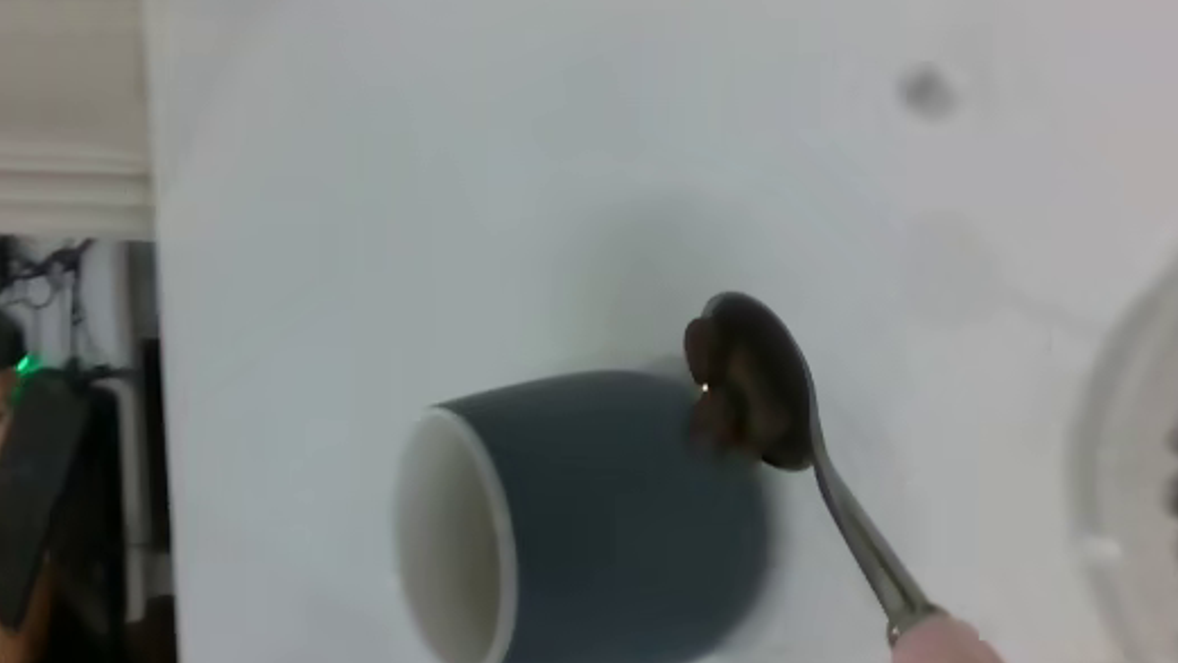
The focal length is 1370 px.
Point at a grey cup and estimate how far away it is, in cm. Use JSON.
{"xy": [579, 544], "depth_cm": 36.2}
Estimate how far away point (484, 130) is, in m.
0.532
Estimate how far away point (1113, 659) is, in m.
0.301
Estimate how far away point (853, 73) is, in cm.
35.5
